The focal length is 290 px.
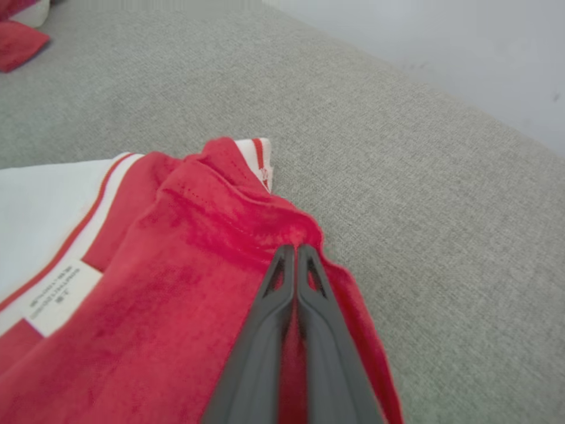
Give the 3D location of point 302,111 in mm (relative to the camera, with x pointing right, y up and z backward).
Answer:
(12, 60, -170)

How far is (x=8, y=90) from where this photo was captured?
0.611ft

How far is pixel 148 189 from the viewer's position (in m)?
0.122

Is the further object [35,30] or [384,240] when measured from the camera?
[35,30]

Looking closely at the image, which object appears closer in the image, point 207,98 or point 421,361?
point 421,361

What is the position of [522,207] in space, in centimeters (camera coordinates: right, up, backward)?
(12.3, 0.2, -14.0)

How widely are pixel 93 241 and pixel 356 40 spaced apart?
1.713 feet

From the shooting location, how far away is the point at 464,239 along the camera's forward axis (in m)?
0.128

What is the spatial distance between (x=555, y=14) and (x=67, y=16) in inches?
18.78

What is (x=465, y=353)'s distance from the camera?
10.3 cm

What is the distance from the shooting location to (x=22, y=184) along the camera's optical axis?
14.3 cm

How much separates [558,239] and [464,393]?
9.2cm

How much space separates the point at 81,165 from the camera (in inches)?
5.81

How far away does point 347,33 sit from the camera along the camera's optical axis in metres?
0.493

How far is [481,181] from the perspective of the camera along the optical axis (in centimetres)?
14.8

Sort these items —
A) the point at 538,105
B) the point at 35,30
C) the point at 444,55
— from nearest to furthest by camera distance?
the point at 35,30
the point at 538,105
the point at 444,55

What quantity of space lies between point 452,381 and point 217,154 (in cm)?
12.2

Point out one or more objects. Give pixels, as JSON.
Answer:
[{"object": "garment", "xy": [169, 295]}]
